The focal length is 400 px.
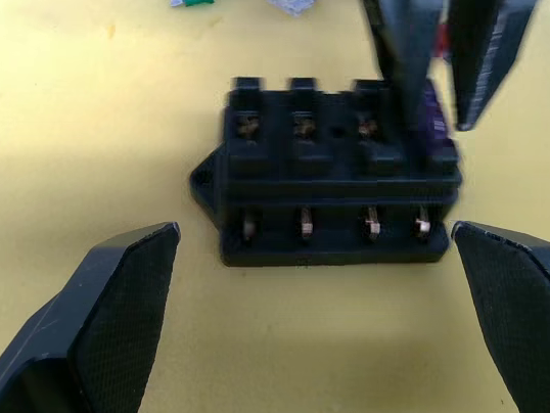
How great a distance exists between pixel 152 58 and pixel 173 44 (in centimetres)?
1.2

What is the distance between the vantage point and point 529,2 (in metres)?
0.087

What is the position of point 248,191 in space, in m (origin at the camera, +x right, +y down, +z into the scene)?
(-0.007, -0.004, 0.104)

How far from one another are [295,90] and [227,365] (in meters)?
0.076

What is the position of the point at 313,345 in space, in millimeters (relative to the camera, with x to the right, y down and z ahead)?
(10, 37, 107)

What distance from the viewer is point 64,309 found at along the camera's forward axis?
0.206 feet

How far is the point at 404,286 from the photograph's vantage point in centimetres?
11.6

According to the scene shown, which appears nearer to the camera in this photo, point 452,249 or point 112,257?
point 112,257

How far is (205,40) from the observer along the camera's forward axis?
177 mm

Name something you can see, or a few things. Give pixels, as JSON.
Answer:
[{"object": "clear fuse", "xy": [291, 1]}]

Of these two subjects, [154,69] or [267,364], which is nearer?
[267,364]

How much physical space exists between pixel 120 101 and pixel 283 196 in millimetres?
89

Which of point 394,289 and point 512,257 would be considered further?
point 394,289

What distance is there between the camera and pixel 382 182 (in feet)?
0.341

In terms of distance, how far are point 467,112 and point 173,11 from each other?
147mm

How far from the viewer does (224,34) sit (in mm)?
179

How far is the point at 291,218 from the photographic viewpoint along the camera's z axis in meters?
0.112

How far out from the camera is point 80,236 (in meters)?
0.126
